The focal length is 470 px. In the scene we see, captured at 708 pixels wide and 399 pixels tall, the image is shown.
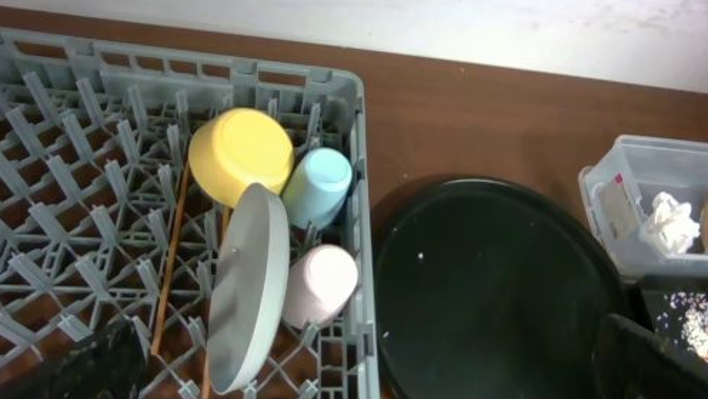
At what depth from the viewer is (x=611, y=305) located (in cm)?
61.5

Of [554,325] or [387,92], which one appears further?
[387,92]

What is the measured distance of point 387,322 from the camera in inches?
21.52

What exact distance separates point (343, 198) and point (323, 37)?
0.34m

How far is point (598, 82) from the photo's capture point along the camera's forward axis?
2.801ft

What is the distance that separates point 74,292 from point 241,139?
230 millimetres

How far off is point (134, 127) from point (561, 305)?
23.64 inches

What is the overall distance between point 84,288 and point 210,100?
0.894 ft

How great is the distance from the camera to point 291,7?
695mm

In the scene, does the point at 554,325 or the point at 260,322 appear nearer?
the point at 260,322

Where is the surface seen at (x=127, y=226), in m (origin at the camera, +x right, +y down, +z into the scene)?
(-0.257, 0.030, 0.538)

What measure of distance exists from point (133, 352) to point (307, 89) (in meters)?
0.55

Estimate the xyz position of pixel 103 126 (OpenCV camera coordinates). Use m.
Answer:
(-0.314, -0.092, 0.587)

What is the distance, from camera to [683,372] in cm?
6.9

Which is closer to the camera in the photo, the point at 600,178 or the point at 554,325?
the point at 554,325

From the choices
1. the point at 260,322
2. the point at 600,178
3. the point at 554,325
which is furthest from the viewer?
the point at 600,178

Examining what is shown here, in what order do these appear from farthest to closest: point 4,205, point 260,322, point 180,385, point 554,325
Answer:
point 554,325 > point 4,205 > point 180,385 > point 260,322

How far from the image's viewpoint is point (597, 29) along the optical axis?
0.75 metres

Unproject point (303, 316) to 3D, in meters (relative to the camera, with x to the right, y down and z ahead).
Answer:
(-0.050, 0.117, 0.473)

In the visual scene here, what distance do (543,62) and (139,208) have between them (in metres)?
0.70

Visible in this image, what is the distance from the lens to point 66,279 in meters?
0.50

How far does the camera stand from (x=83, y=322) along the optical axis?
1.562 ft

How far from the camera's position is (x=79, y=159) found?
56.6 cm
